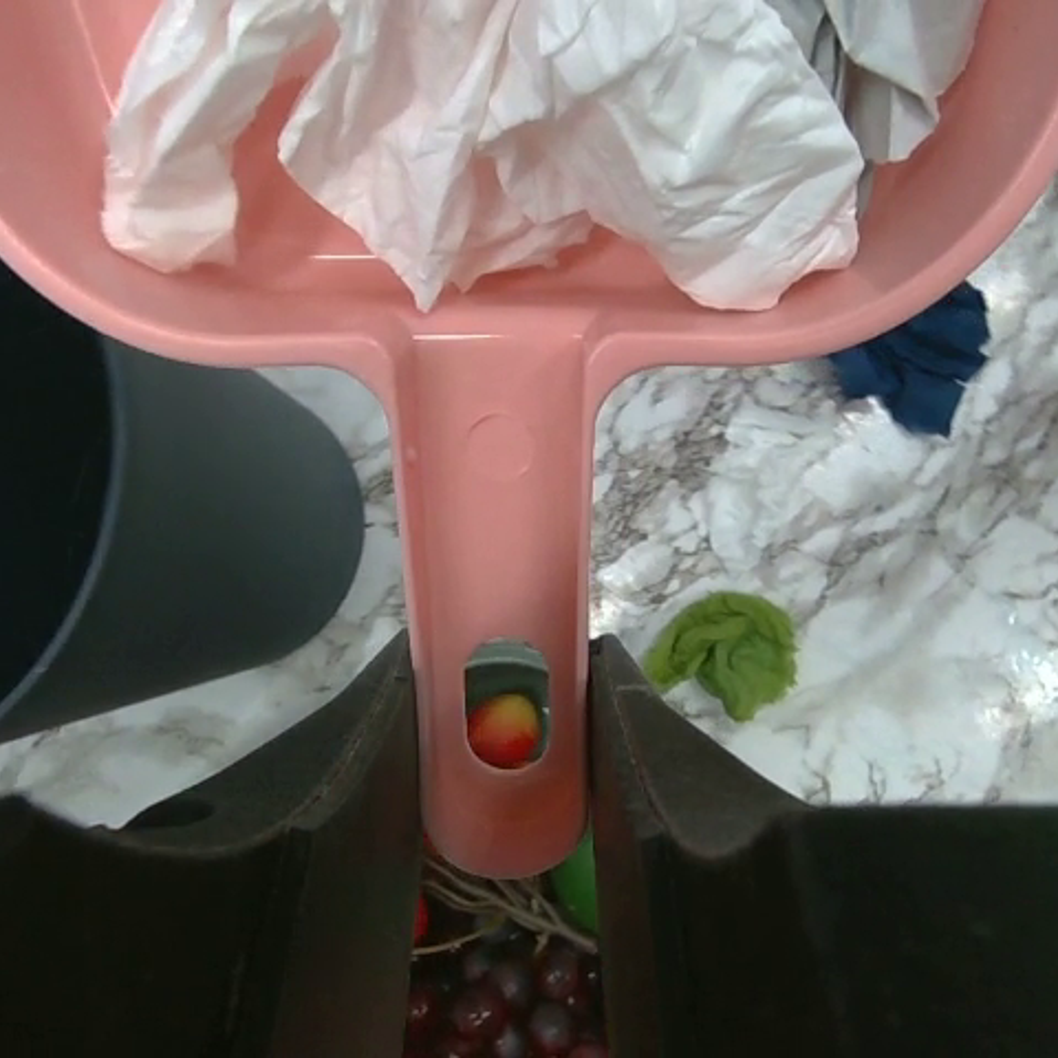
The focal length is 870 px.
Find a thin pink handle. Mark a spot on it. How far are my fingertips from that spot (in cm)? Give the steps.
Where the fingertips would meet: pixel (511, 648), depth: about 14.9 cm
Thin pink handle: pixel (494, 424), depth: about 11.4 cm
Ahead = object depth - fingertip depth = 11.4 - 14.9 = -3.5 cm
Right of the fingertips: about -0.1 cm
Down from the fingertips: about -3.4 cm
Straight-line distance = sqrt(ahead^2 + right^2 + down^2) = sqrt((-3.5)^2 + (-0.1)^2 + (-3.4)^2) = 4.9 cm
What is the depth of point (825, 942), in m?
0.03
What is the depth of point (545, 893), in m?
0.40
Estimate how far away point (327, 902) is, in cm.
6.9
